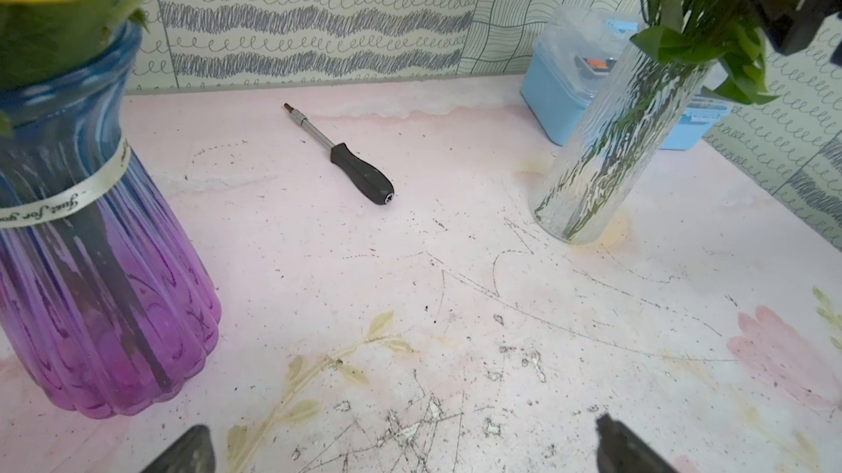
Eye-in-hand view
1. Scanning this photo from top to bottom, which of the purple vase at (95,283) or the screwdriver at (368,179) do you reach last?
the purple vase
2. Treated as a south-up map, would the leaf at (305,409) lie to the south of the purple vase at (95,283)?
no
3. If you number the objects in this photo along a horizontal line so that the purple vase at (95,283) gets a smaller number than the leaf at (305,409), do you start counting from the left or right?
left
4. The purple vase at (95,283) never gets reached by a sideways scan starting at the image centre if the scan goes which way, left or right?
right
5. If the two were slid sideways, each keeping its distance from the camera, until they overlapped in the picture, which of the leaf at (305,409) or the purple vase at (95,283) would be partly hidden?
the leaf
